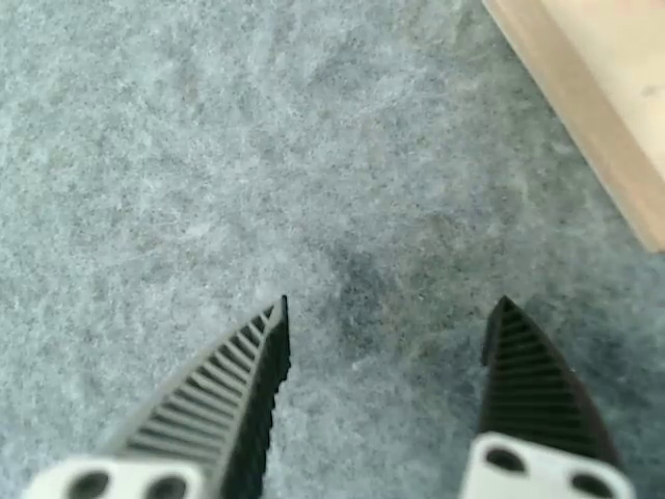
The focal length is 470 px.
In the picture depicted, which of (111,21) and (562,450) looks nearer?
(562,450)

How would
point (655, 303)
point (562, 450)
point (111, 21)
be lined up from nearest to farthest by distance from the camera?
point (562, 450)
point (655, 303)
point (111, 21)

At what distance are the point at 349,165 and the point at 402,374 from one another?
0.059 m

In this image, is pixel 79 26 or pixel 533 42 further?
pixel 79 26

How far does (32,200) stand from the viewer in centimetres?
14.9

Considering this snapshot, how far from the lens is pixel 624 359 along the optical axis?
0.120 meters

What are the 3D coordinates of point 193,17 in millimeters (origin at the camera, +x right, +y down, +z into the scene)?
(-38, -68, 142)

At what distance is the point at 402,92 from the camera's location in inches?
5.13

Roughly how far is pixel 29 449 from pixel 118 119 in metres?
0.104

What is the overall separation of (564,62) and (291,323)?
3.89 inches

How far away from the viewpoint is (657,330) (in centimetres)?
12.0

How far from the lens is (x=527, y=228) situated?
124 mm

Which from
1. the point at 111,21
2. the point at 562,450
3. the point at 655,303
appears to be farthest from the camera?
the point at 111,21

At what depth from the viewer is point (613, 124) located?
118 mm

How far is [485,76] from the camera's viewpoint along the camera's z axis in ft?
0.417

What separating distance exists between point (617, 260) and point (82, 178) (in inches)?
6.03

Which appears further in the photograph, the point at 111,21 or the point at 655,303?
the point at 111,21

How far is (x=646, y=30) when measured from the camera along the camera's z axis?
0.387 ft

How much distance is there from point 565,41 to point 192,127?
104mm

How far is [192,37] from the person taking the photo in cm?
14.2

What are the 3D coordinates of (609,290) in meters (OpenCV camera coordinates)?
(0.073, 0.012, 0.121)

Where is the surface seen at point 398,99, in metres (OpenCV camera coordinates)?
(0.021, -0.040, 0.130)
